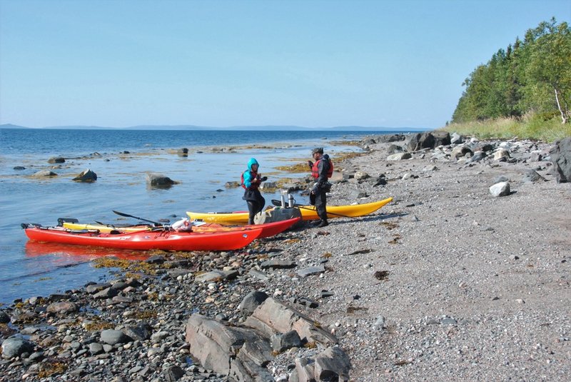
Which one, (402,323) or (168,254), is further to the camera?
(168,254)

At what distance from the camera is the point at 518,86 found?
51.6 meters

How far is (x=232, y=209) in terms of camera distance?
64.0ft

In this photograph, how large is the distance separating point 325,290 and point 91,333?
12.5ft

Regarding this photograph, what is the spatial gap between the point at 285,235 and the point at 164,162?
34014mm

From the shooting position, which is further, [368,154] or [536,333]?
[368,154]

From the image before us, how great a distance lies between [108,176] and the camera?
108ft

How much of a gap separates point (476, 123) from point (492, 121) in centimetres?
736

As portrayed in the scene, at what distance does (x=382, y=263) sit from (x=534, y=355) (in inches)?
166

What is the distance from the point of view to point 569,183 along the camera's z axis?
14547 mm

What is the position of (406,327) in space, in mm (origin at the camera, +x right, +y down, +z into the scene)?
(1582, 1783, 6281)

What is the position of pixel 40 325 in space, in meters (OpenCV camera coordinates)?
(-4.11, 2.26, 8.05)

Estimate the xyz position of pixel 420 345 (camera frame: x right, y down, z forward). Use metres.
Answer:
(1.61, 1.85, 5.73)

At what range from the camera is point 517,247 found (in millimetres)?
9125

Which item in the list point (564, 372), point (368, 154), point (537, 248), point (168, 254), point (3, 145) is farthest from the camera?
point (3, 145)

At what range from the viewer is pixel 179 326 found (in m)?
7.53

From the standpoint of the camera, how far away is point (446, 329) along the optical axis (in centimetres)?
606

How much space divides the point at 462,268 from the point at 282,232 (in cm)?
608

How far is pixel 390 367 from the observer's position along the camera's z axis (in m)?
5.35

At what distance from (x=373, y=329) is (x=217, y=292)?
361 cm

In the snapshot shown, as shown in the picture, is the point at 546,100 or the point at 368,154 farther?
the point at 368,154

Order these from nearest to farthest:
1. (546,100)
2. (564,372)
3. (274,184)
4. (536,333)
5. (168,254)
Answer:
(564,372)
(536,333)
(168,254)
(274,184)
(546,100)

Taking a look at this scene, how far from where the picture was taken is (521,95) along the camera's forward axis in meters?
51.4
